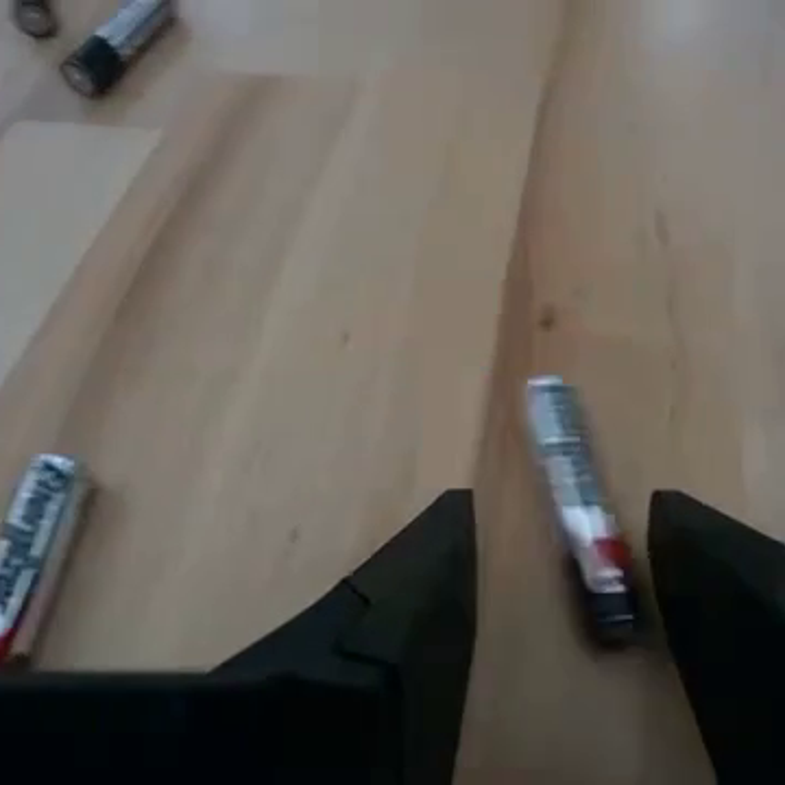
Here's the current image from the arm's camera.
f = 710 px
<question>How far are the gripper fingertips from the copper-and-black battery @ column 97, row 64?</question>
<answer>17.3 cm</answer>
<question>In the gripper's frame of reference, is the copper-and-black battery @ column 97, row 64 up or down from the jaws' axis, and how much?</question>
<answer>up 7.5 cm</answer>
